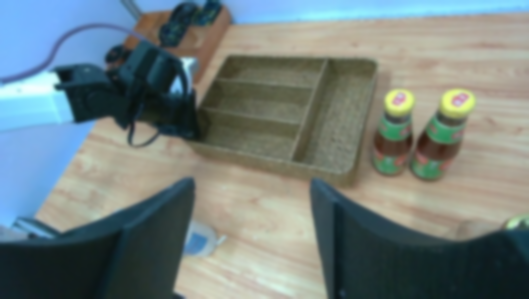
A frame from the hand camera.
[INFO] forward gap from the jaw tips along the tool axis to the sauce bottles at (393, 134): 16.0 centimetres.
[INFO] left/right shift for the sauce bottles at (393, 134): Right by 17.8 centimetres.
